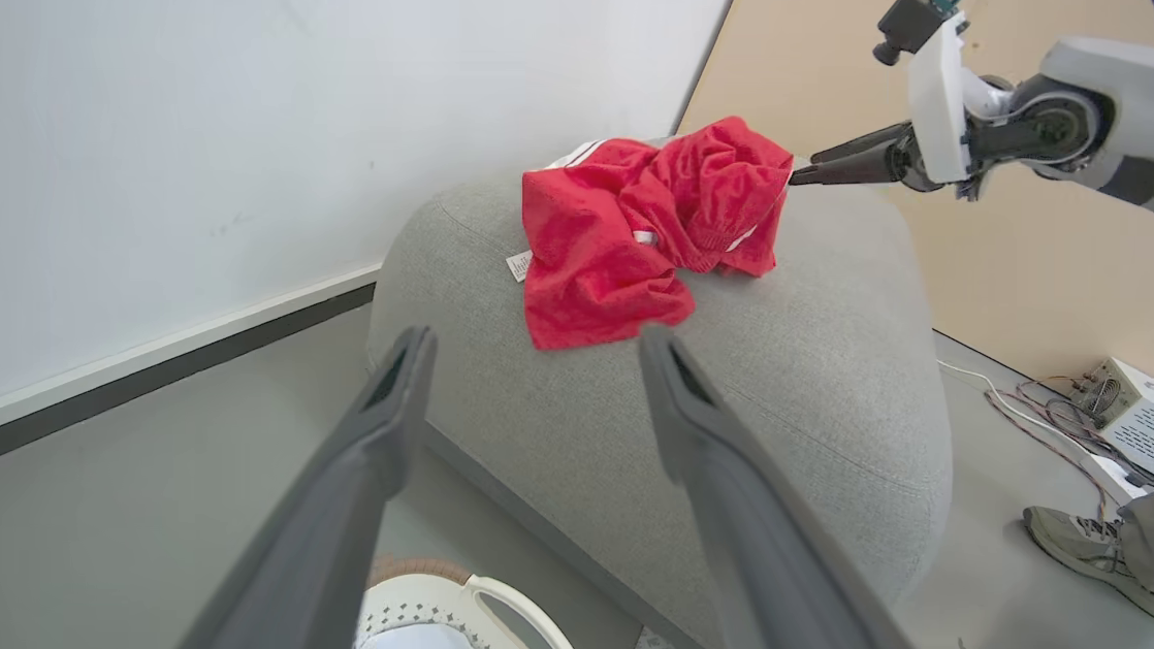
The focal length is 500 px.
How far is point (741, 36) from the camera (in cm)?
136.8
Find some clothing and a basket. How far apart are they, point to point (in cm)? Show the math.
Clothing: at (649, 227), depth ≈ 40.8 cm
Basket: at (444, 597), depth ≈ 39.4 cm
Gap in the image plane ≈ 33.9 cm
Depth gap = 40.8 − 39.4 = 1.4 cm
Straight-line distance = √(gap in the image plane² + depth gap²) = √(33.9² + 1.4²) = 33.9 cm
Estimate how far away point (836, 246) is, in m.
0.602
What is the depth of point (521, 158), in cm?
101.4
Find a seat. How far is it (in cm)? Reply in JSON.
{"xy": [794, 369], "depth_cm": 40.0}
